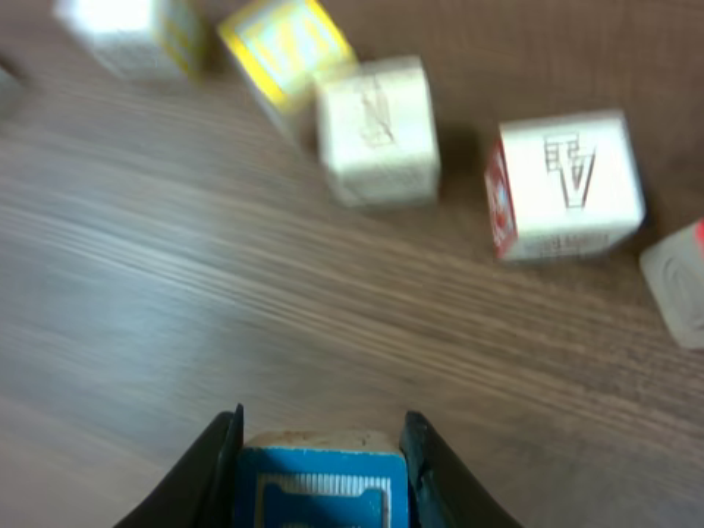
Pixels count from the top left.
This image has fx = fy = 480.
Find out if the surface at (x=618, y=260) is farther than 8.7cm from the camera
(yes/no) Yes
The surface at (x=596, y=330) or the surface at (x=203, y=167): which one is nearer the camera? The surface at (x=596, y=330)
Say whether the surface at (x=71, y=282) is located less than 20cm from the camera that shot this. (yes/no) Yes
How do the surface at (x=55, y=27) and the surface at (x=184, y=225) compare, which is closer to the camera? The surface at (x=184, y=225)
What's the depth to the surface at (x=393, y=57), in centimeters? 17.1cm
